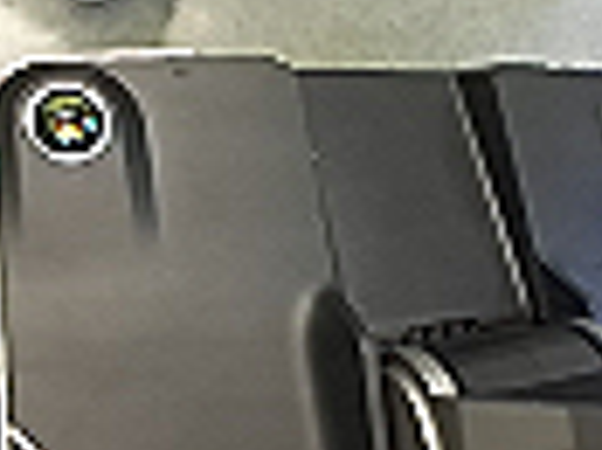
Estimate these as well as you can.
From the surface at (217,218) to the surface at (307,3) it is 503mm.
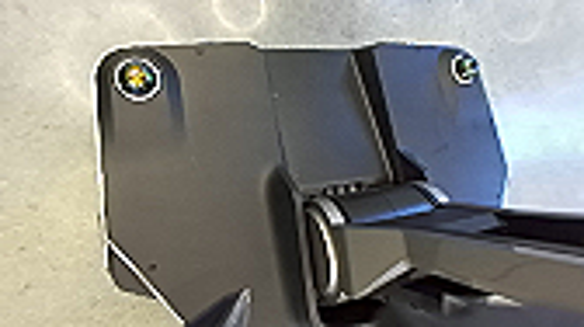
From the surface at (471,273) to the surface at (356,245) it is 115mm.
